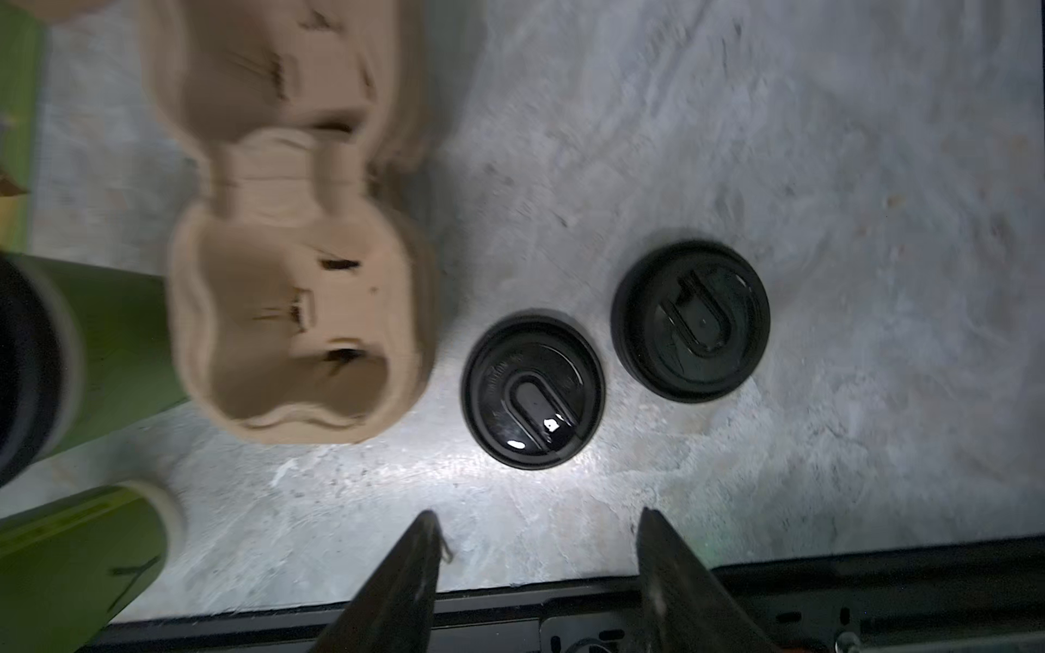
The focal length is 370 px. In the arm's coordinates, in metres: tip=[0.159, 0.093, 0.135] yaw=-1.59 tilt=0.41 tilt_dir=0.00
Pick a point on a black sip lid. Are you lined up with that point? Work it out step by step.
Black sip lid: pixel (531, 384)
Going straight down, the gripper lands at: (535, 401)
Gap right in the picture ≈ -0.002 m
Gap up in the picture ≈ 0.009 m
Picture right, in the arm's axes = (cos(yaw), sin(yaw)) = (cos(-1.59), sin(-1.59)) = (-0.019, -1.000)
Picture up, in the arm's axes = (-sin(yaw), cos(yaw)) = (1.000, -0.019)
Move = gap right × picture right + gap up × picture up = -0.002 × (-0.019, -1.000) + 0.009 × (1.000, -0.019) = (0.009, 0.002) m
Goal = tip + move = (0.159, 0.093) + (0.009, 0.002) = (0.168, 0.095) m
Length of the move = √(0.009² + 0.002²) = 0.009 m
Lined up (within 0.02 m)? 0.009 < 0.02, so yes
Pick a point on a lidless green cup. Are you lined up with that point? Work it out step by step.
Lidless green cup: pixel (132, 534)
Going straight down, the gripper lands at: (535, 401)
Gap right in the picture ≈ -0.225 m
Gap up in the picture ≈ -0.065 m
Picture right, in the arm's axes = (cos(yaw), sin(yaw)) = (cos(-1.59), sin(-1.59)) = (-0.019, -1.000)
Picture up, in the arm's axes = (-sin(yaw), cos(yaw)) = (1.000, -0.019)
Move = gap right × picture right + gap up × picture up = -0.225 × (-0.019, -1.000) + (-0.065) × (1.000, -0.019) = (-0.061, 0.226) m
Goal = tip + move = (0.159, 0.093) + (-0.061, 0.226) = (0.098, 0.319) m
Length of the move = √((-0.061)² + 0.226²) = 0.234 m
Lined up (within 0.02 m)? 0.234 ≥ 0.02, so no
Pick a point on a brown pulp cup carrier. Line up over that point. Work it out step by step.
Brown pulp cup carrier: pixel (284, 87)
Going straight down, the gripper lands at: (535, 401)
Gap right in the picture ≈ -0.125 m
Gap up in the picture ≈ 0.156 m
Picture right, in the arm's axes = (cos(yaw), sin(yaw)) = (cos(-1.59), sin(-1.59)) = (-0.019, -1.000)
Picture up, in the arm's axes = (-sin(yaw), cos(yaw)) = (1.000, -0.019)
Move = gap right × picture right + gap up × picture up = -0.125 × (-0.019, -1.000) + 0.156 × (1.000, -0.019) = (0.158, 0.122) m
Goal = tip + move = (0.159, 0.093) + (0.158, 0.122) = (0.317, 0.215) m
Length of the move = √(0.158² + 0.122²) = 0.200 m
Lined up to begin with (within 0.02 m)? 0.200 ≥ 0.02, so no
